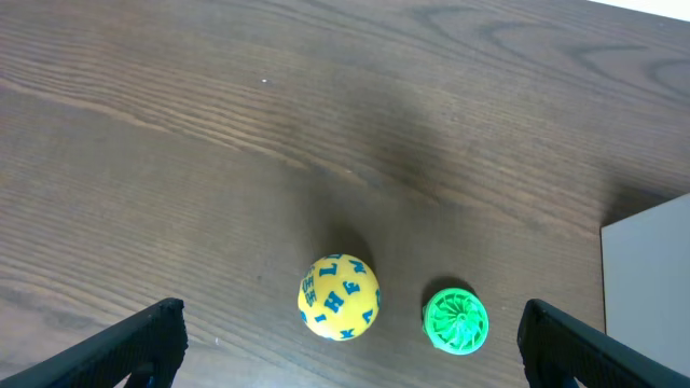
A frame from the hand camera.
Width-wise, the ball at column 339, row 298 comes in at 2.4 inches.
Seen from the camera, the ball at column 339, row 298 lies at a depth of 9.9 inches.
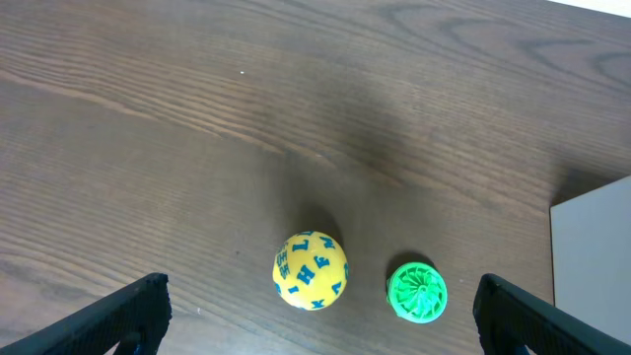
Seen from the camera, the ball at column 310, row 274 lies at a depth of 9.9 inches.
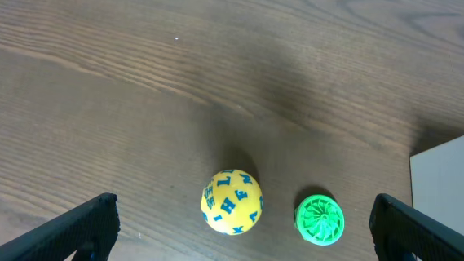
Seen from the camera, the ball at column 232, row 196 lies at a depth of 10.0 inches.
